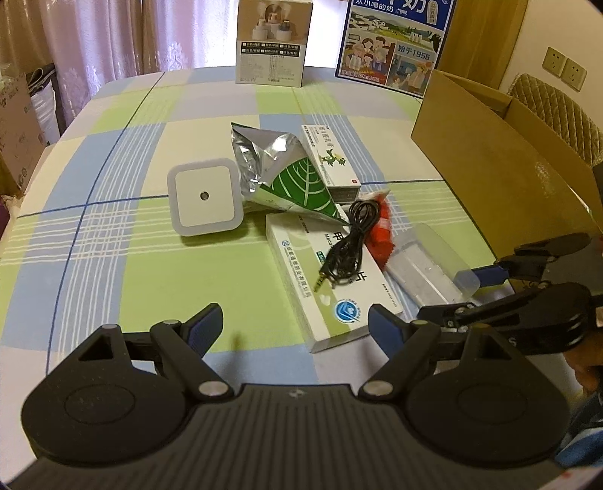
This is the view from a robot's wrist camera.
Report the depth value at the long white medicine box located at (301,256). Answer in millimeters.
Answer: Its depth is about 214 mm.
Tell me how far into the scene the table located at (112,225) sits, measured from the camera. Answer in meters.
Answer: Close to 0.240 m.
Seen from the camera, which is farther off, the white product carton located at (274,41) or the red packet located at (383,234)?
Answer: My answer is the white product carton.
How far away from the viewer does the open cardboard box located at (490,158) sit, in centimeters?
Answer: Roughly 25.7 cm from the viewpoint.
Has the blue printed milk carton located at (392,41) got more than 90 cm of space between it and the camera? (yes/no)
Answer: no
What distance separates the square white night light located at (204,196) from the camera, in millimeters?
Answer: 230 mm, roughly.
